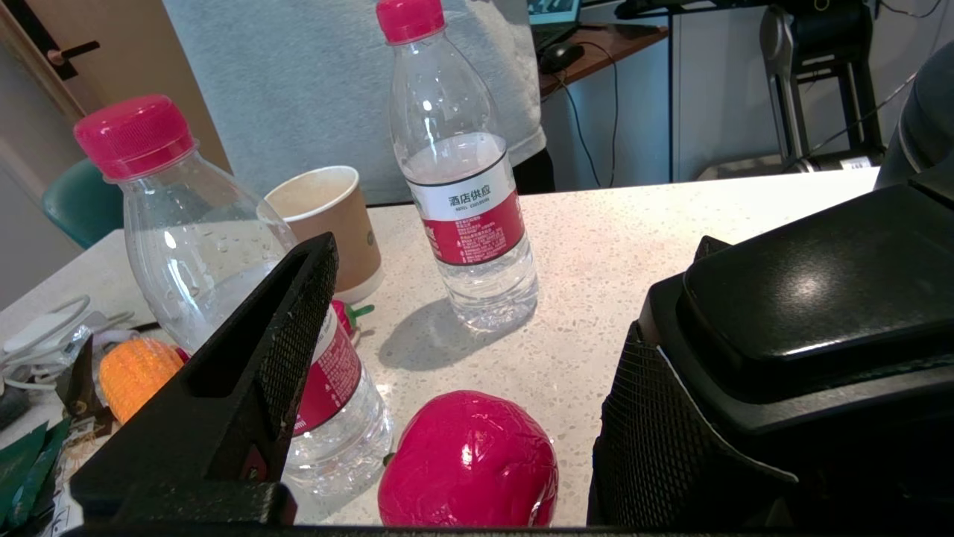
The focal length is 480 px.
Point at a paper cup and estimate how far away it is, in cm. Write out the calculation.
Pixel: (316, 192)
Opposite edges: (302, 173), (380, 282)
Size in the image = sqrt((380 - 302)^2 + (282 - 173)^2) = 134 px
Physical size: about 11.1 cm
Depth = focal length * physical size / size in the image = 480 * 11.1 / 134 = 39.8 cm
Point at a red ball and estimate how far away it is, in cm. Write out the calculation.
Pixel: (472, 474)
Opposite edges: (392, 458), (555, 458)
Size in the image = 555 - 392 = 163 px
Physical size: about 6.7 cm
Depth = focal length * physical size / size in the image = 480 * 6.7 / 163 = 19.7 cm
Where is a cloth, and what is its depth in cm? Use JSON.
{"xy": [289, 57], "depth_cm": 50.4}
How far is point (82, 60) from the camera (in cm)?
163.6
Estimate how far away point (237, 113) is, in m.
0.545
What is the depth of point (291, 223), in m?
0.349
